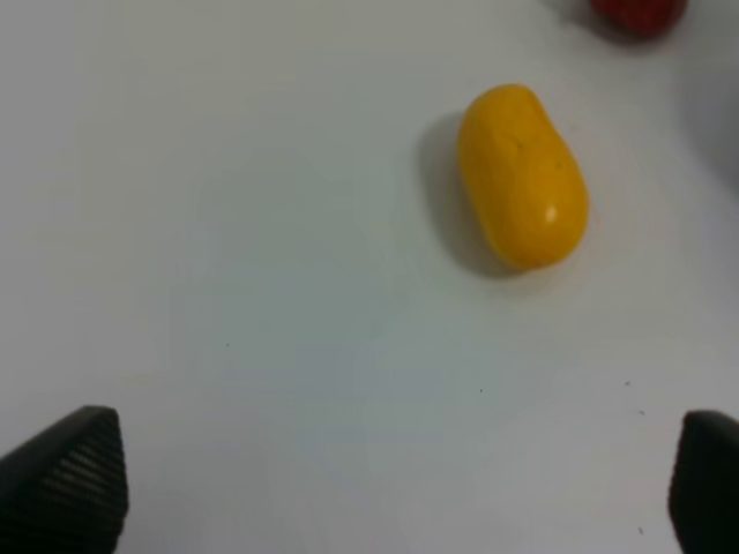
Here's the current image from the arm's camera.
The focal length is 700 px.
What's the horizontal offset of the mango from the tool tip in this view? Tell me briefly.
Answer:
It comes to 7.3 centimeters to the right.
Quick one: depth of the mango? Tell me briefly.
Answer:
Roughly 35.9 centimeters.
